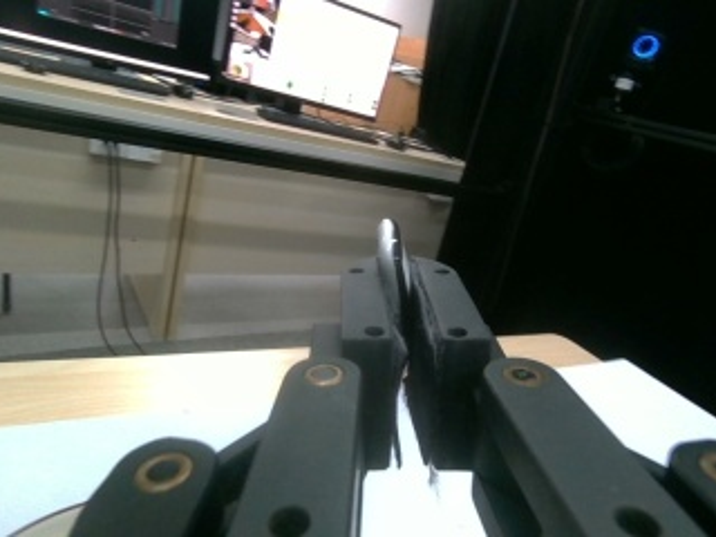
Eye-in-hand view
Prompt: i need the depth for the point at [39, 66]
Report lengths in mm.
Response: Approx. 1141 millimetres

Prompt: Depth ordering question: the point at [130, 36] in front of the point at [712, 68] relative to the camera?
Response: No

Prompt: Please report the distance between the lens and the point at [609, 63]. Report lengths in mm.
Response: Approx. 1344 millimetres

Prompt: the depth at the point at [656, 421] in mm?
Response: Approx. 537 millimetres

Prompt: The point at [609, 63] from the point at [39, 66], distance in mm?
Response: Approx. 1475 millimetres

